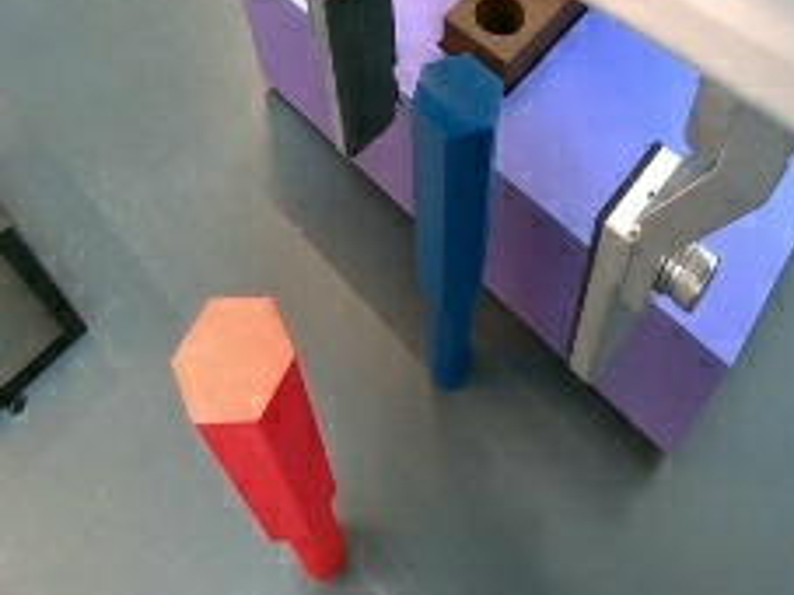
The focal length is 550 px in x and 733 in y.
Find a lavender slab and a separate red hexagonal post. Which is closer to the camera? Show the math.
Lavender slab: at (575, 131), depth ≈ 18.8 cm
Separate red hexagonal post: at (239, 372), depth ≈ 9.8 cm
Compare the depths: 9.8 < 18.8
Answer: separate red hexagonal post
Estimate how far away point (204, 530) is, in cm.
18.8
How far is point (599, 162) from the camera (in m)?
0.182
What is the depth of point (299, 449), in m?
0.115
